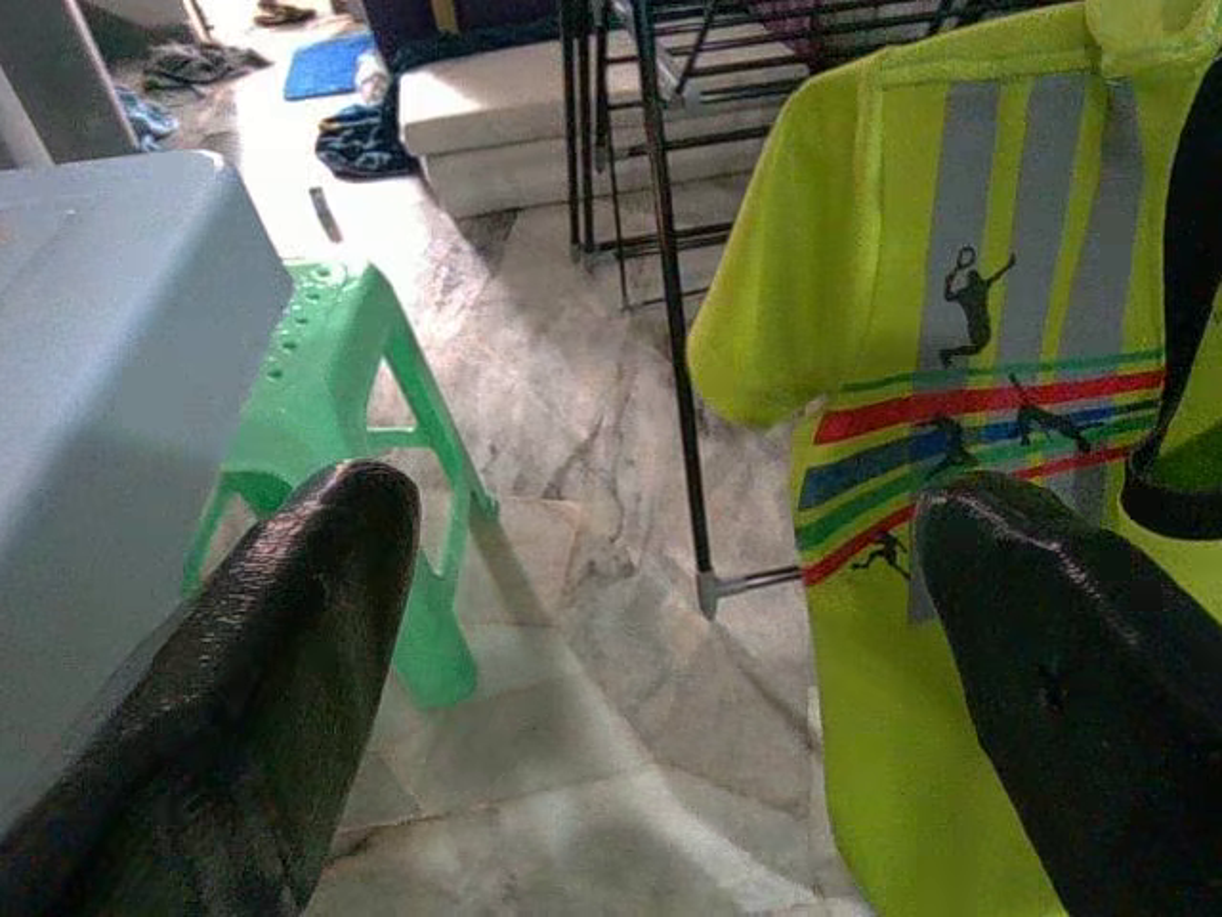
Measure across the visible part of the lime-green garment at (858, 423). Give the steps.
Real size: about 19.3 cm
Endpoints: (703, 397), (1118, 469)
Apparent size = sqrt((1118 - 703)^2 + (469 - 397)^2) = 421 px
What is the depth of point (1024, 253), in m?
0.307
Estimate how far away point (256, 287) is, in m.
0.199
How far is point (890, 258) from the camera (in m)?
0.318
